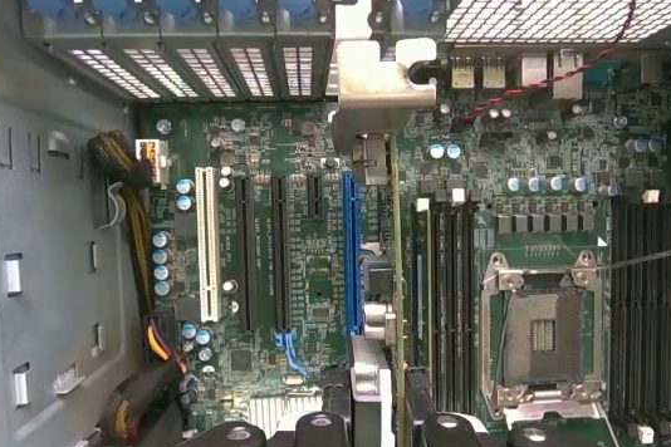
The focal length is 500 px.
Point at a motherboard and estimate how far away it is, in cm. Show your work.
Position in the image: (274, 245)
Edges: (154, 248), (625, 272)
Apparent size = sqrt((625 - 154)**2 + (272 - 248)**2) = 472 px
Real size ~ 28.1 cm
Distance from the camera = focal length * real size / apparent size = 500 * 28.1 / 472 = 29.8 cm
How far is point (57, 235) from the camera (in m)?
0.194
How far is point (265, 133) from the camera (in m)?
0.284
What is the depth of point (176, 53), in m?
0.192
